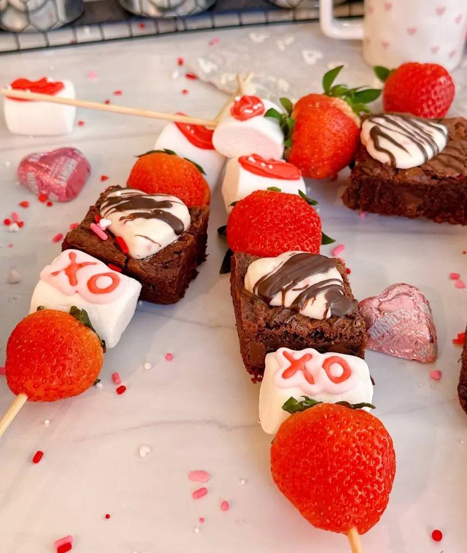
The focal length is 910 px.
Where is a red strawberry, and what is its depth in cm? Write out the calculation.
Position in the image: (334, 465)
Opposite edges: (290, 399), (373, 525)
Apparent size = sqrt((373 - 290)**2 + (525 - 399)**2) = 151 px
Actual size ~ 4.0 cm
Distance from the camera = focal length * actual size / apparent size = 910 * 4.0 / 151 = 24.1 cm
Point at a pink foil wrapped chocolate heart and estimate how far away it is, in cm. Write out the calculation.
Position in the image: (400, 323)
Opposite edges: (374, 296), (434, 360)
Apparent size = sqrt((434 - 374)**2 + (360 - 296)**2) = 88 px
Actual size ~ 2.8 cm
Distance from the camera = focal length * actual size / apparent size = 910 * 2.8 / 88 = 29.0 cm
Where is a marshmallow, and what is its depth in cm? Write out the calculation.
Position in the image: (310, 382)
Opposite edges: (259, 391), (369, 370)
Apparent size = sqrt((369 - 259)**2 + (391 - 370)**2) = 112 px
Actual size ~ 3.2 cm
Distance from the camera = focal length * actual size / apparent size = 910 * 3.2 / 112 = 26.0 cm
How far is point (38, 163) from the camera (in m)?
0.340
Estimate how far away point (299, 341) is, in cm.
27.4
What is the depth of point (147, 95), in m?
0.390
